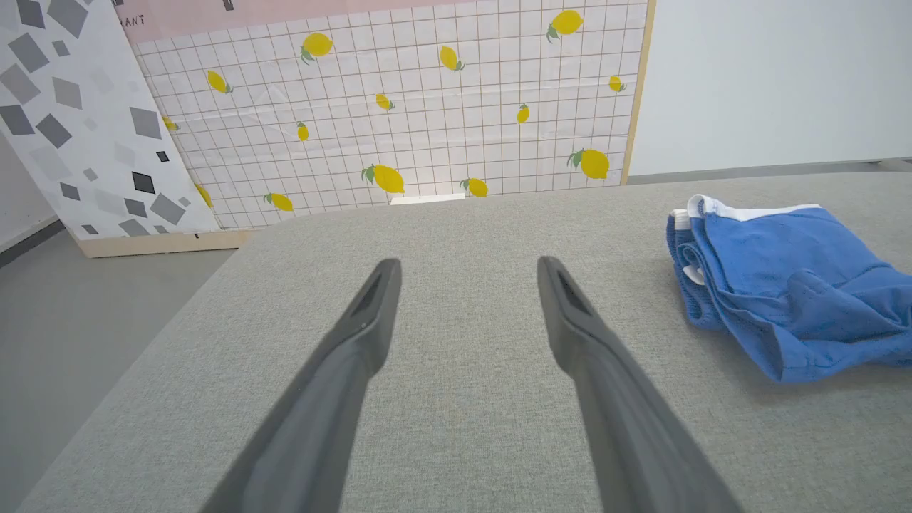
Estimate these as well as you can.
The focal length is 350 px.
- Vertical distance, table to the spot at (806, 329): 3.7cm
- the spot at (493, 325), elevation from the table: 0.0cm
